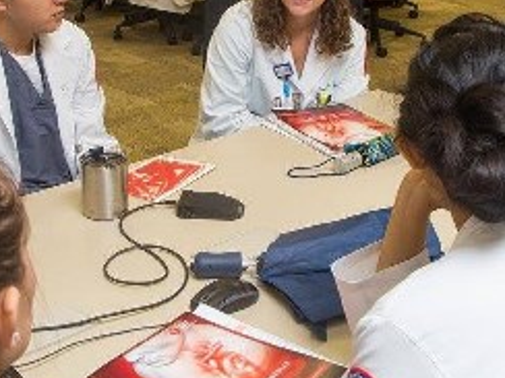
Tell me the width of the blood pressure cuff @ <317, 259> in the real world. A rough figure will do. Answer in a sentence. The real width of the blood pressure cuff @ <317, 259> is roughly 14 centimetres.
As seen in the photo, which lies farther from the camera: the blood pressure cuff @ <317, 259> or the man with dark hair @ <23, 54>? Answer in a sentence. Of the two, the blood pressure cuff @ <317, 259> and the man with dark hair @ <23, 54>, the farther is the man with dark hair.
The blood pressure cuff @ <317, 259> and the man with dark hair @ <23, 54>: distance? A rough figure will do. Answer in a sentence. As the crow flies, the blood pressure cuff @ <317, 259> to the man with dark hair @ <23, 54> is 96 centimetres.
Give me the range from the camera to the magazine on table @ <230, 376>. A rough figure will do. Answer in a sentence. From the viewpoint of this photo, the magazine on table @ <230, 376> is 166 centimetres away.
